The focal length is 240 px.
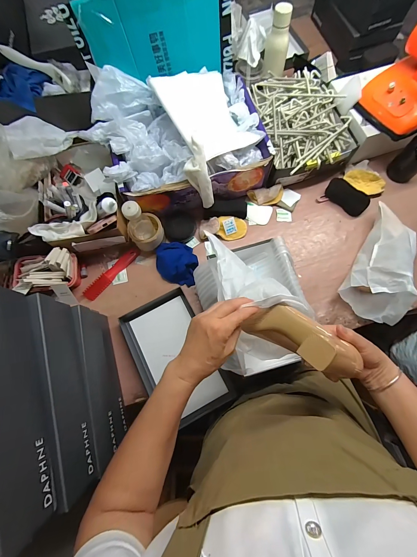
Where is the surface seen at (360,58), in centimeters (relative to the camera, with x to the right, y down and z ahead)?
(52.3, -75.8, 83.0)

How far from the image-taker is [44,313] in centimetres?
39.3

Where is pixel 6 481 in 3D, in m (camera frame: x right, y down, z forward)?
(-0.207, 0.207, 0.246)

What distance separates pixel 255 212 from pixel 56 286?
594 millimetres

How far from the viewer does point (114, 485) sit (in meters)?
0.29

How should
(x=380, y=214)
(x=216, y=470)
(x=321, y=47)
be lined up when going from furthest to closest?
(x=321, y=47)
(x=380, y=214)
(x=216, y=470)

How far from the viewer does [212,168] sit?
614mm

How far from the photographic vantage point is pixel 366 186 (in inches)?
28.73

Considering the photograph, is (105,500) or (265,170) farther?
(265,170)

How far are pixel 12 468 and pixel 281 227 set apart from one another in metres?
0.71

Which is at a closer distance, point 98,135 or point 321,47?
point 98,135

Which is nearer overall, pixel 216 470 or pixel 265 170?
pixel 216 470

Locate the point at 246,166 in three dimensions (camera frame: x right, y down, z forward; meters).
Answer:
(0.097, -0.286, 0.616)

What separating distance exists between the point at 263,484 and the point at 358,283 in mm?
496

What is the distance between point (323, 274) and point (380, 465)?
0.49 metres

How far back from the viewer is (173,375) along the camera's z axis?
32.9 centimetres

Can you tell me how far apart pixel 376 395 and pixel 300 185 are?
23.85 inches

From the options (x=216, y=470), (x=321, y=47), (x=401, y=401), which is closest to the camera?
(x=216, y=470)

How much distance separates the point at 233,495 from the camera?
0.23m

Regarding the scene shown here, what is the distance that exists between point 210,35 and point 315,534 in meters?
0.88

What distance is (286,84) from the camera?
727mm

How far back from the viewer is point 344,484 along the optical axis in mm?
221

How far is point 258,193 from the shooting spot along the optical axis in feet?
2.35
